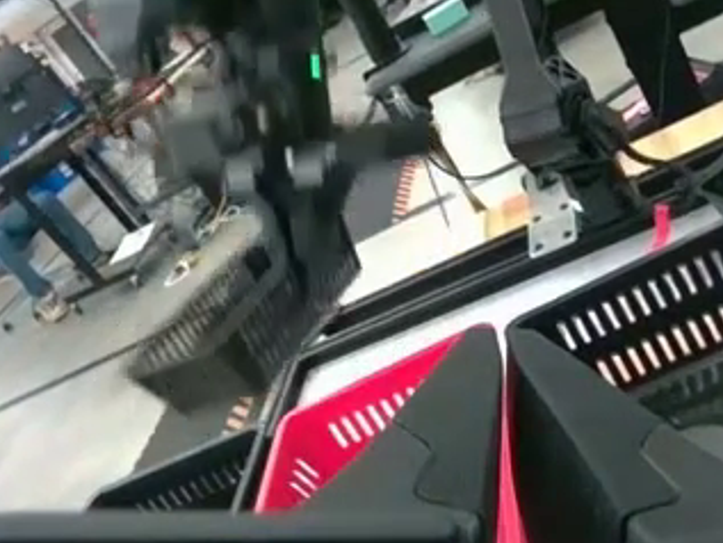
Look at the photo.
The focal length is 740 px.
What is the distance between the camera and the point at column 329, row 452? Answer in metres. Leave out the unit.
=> 0.35
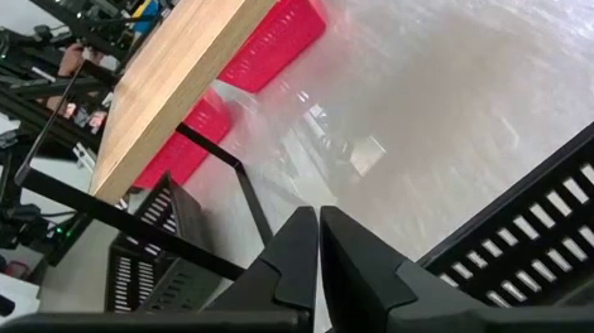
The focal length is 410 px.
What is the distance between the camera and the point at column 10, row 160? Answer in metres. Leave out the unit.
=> 0.92
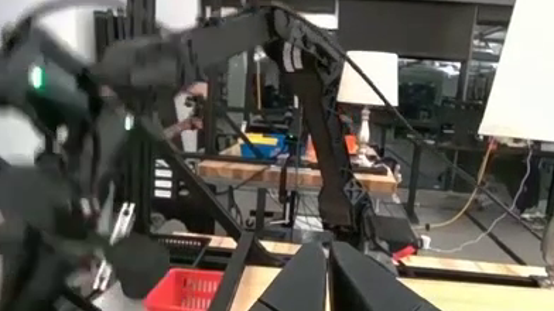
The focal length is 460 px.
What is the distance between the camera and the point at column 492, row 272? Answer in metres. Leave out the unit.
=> 0.80
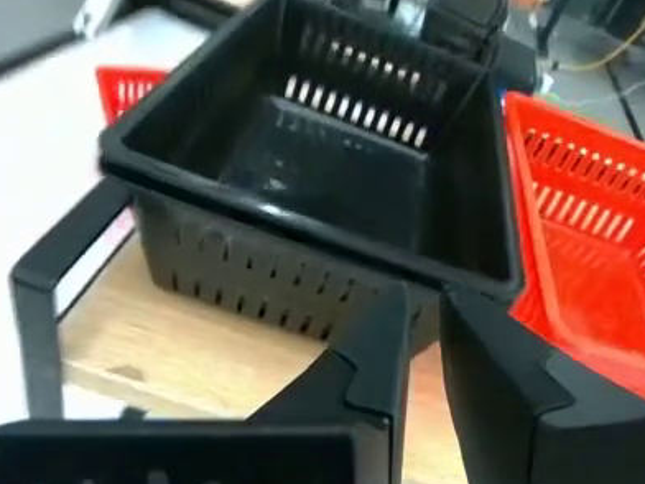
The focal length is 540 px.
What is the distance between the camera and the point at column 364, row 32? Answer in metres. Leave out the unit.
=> 0.25
